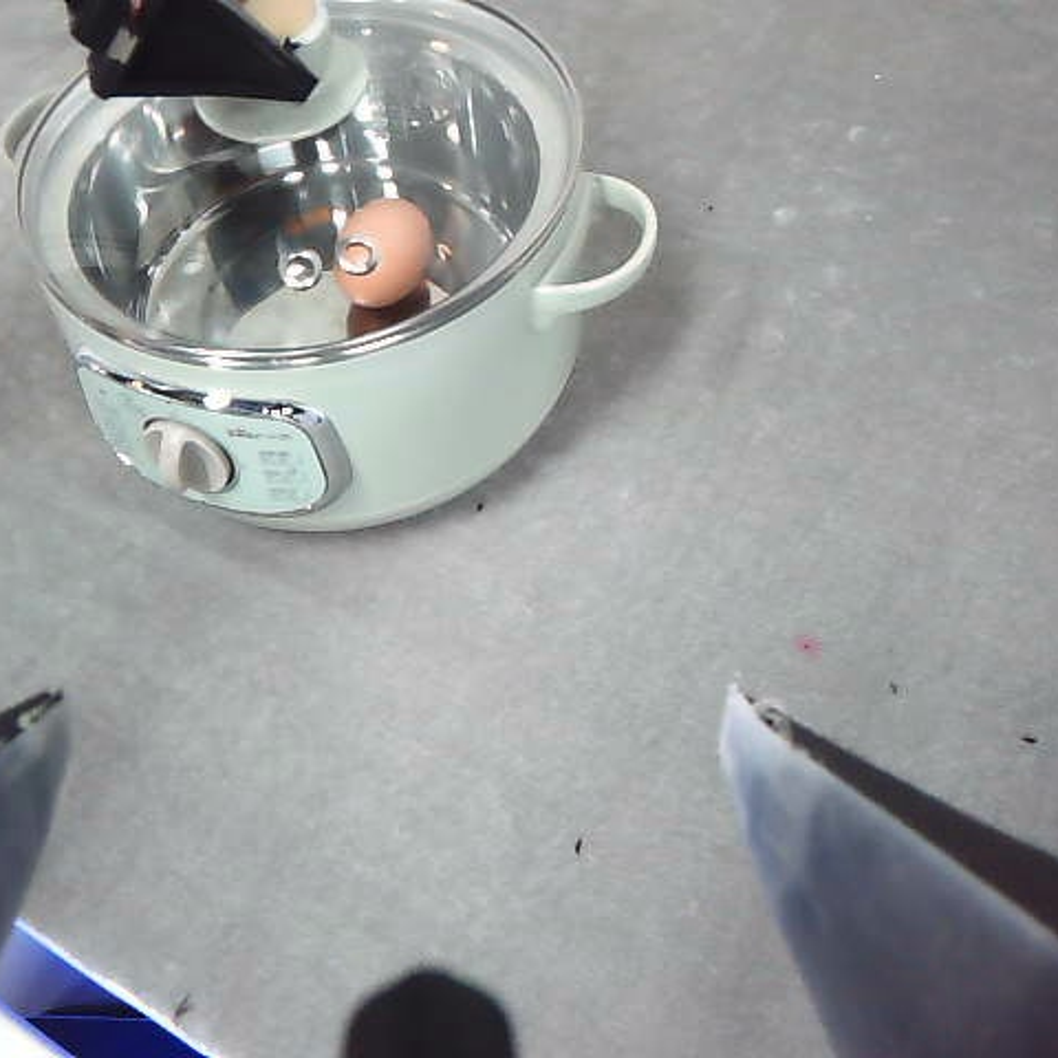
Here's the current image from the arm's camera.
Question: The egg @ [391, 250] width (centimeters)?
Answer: I'd put it at 4.8 centimeters.

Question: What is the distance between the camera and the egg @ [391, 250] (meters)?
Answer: The camera is 0.431 meters from the egg @ [391, 250].

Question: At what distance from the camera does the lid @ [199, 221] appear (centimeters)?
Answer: I'd say 49.1 centimeters.

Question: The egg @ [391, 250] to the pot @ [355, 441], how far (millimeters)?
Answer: Just about 94 millimeters.

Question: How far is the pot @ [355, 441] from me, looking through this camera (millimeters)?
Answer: The depth is 397 millimeters.

